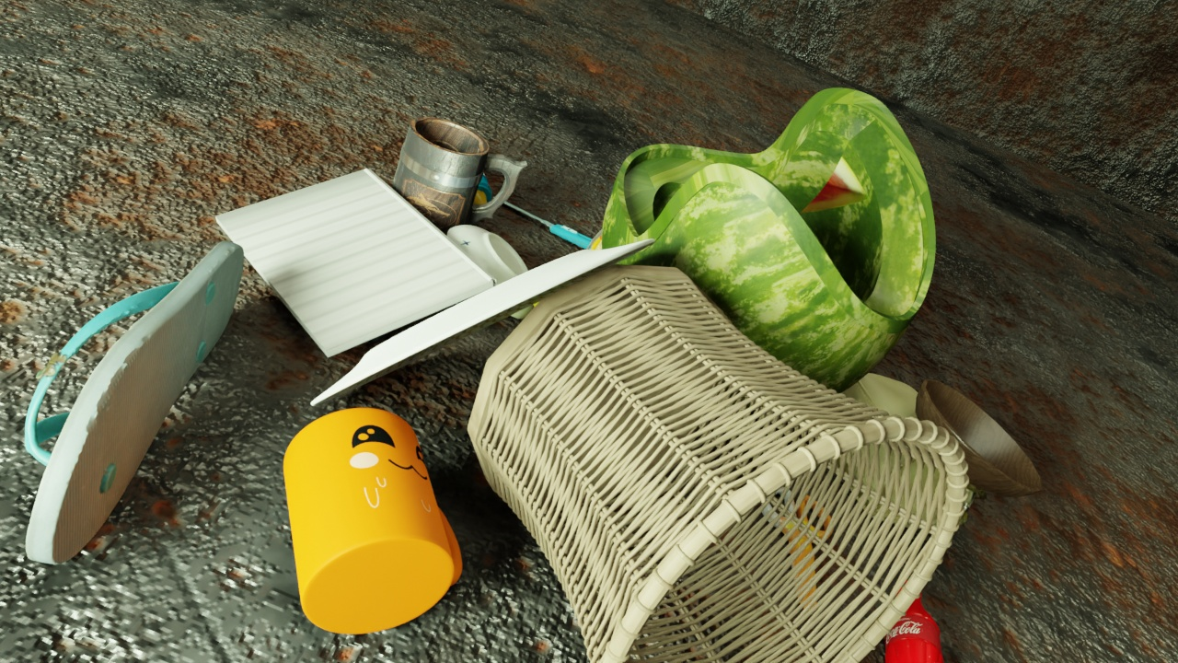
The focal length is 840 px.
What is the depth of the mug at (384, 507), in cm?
47.7
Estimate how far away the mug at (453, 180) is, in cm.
79.7
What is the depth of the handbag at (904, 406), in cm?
73.8
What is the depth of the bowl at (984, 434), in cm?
67.1
